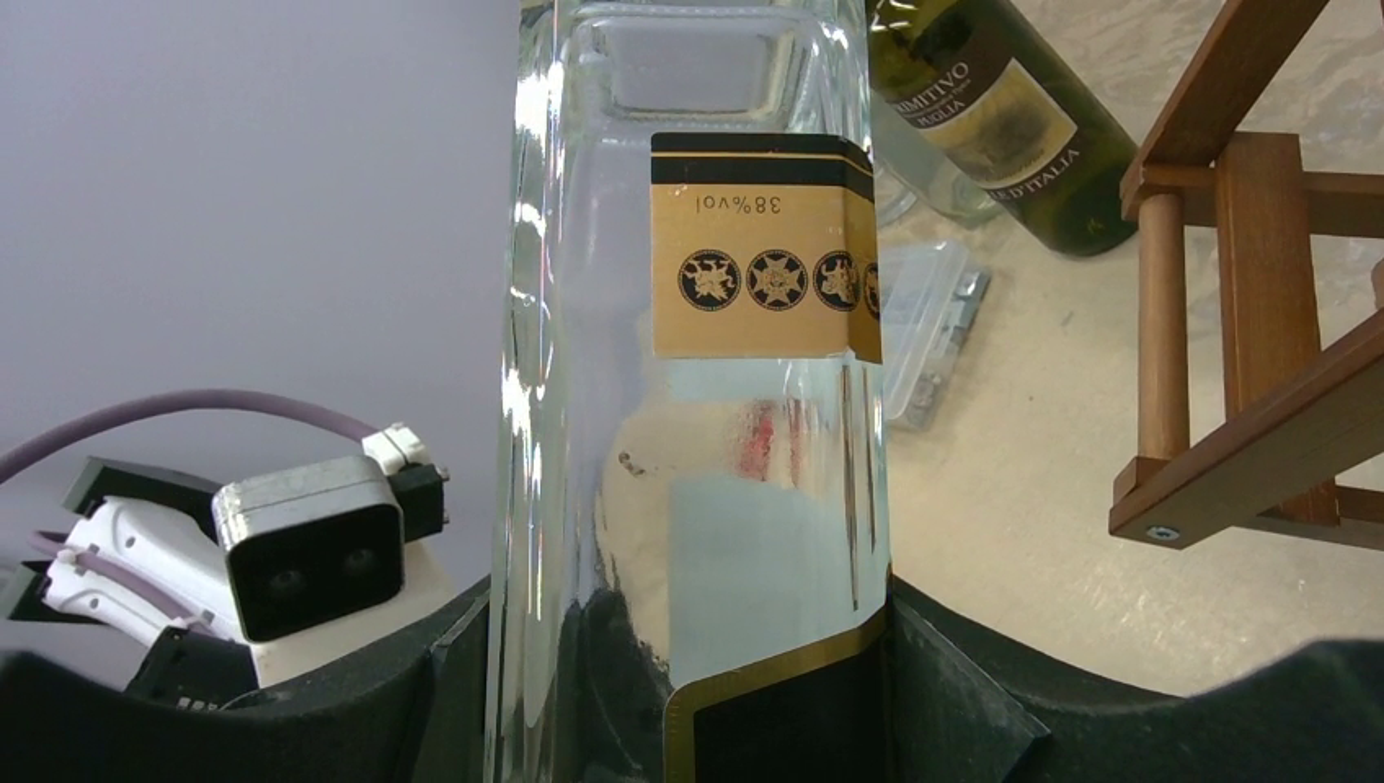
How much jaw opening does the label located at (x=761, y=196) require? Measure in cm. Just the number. 3.6
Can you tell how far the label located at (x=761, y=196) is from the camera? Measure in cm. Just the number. 11.2
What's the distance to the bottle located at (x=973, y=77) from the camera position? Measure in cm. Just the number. 35.3
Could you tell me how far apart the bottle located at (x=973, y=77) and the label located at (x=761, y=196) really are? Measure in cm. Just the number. 30.2
